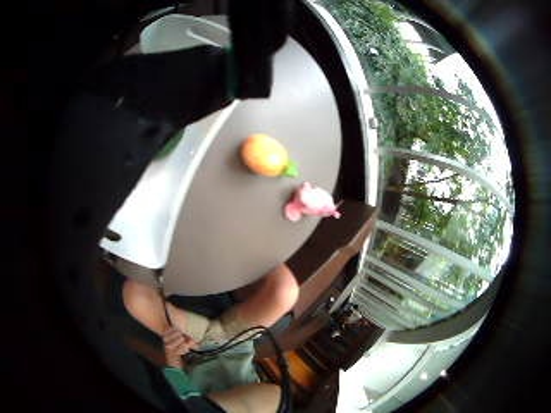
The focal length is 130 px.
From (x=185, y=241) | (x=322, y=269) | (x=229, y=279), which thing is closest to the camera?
(x=185, y=241)

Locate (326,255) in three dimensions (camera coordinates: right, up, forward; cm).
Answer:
(30.1, -36.8, 77.3)

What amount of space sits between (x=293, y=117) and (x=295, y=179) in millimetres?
192

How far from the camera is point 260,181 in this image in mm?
351

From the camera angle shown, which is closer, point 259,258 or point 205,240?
point 205,240

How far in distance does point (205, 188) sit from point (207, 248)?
0.161m

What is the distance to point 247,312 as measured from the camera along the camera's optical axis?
1.279ft

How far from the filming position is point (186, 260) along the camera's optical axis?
272 mm

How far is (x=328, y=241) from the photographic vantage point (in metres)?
0.856

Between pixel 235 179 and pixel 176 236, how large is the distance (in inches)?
7.92

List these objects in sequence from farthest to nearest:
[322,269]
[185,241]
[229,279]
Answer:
[322,269], [229,279], [185,241]

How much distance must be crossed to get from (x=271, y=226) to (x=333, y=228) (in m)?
0.703

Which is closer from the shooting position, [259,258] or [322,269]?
[259,258]

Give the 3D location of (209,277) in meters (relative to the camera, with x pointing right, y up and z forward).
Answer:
(-0.211, -0.237, 0.319)

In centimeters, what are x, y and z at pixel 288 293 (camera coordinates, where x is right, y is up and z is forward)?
(3.2, -34.3, 40.5)

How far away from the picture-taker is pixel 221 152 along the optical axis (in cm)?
27.3

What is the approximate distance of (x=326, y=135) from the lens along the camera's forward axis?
0.430 meters

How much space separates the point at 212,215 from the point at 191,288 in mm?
246

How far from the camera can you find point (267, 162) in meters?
0.270

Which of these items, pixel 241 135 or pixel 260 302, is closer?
pixel 241 135

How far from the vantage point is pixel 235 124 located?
0.886 ft

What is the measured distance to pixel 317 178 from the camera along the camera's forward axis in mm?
467

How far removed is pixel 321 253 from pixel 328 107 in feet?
2.657
